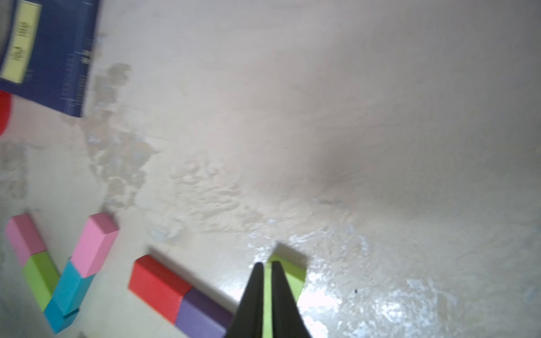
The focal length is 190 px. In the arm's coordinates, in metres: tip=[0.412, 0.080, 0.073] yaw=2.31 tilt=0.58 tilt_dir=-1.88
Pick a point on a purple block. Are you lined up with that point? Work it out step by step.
Purple block: pixel (203, 319)
Spot straight below the gripper: (291, 239)
Gap right in the image ≈ -0.073 m
Gap up in the image ≈ -0.067 m
Image right, in the arm's axes = (cos(yaw), sin(yaw)) = (cos(2.31), sin(2.31)) = (-0.674, 0.739)
Image up, in the arm's axes = (-sin(yaw), cos(yaw)) = (-0.739, -0.674)
Move = gap right · image right + gap up · image up = -0.073 · (-0.674, 0.739) + (-0.067) · (-0.739, -0.674) = (0.099, -0.009) m
New position = tip + move = (0.412, 0.080) + (0.099, -0.009) = (0.511, 0.071) m
Length of the move = √(0.099² + (-0.009)²) = 0.099 m
Lined up (within 0.02 m)? 0.099 ≥ 0.02, so no
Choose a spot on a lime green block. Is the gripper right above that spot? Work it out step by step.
Lime green block: pixel (42, 272)
Spot straight below the gripper: (291, 239)
Gap right in the image ≈ -0.311 m
Gap up in the image ≈ -0.068 m
Image right, in the arm's axes = (cos(yaw), sin(yaw)) = (cos(2.31), sin(2.31)) = (-0.674, 0.739)
Image up, in the arm's axes = (-sin(yaw), cos(yaw)) = (-0.739, -0.674)
Move = gap right · image right + gap up · image up = -0.311 · (-0.674, 0.739) + (-0.068) · (-0.739, -0.674) = (0.260, -0.184) m
New position = tip + move = (0.412, 0.080) + (0.260, -0.184) = (0.672, -0.104) m
Length of the move = √(0.260² + (-0.184)²) = 0.319 m
Lined up (within 0.02 m)? 0.319 ≥ 0.02, so no
